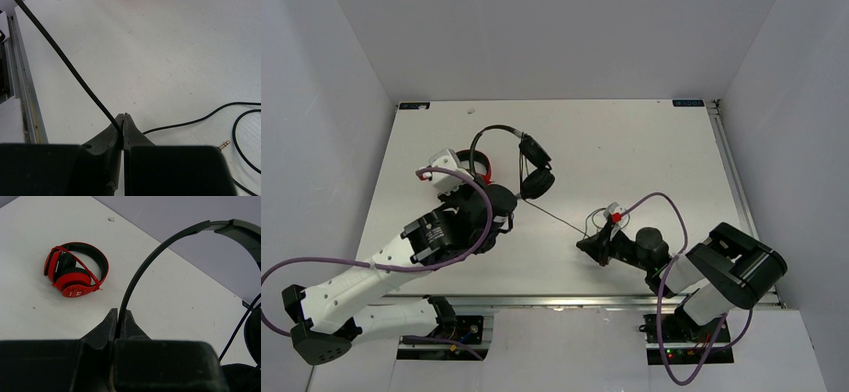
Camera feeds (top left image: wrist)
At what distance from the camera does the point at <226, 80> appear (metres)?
0.191 metres
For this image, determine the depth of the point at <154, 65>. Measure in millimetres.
236 millimetres
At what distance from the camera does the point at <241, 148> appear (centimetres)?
15.5 centimetres
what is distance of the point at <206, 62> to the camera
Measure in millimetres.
211 millimetres
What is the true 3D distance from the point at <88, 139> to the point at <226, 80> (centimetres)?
18.9 centimetres
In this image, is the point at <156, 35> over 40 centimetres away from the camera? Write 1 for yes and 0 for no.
0
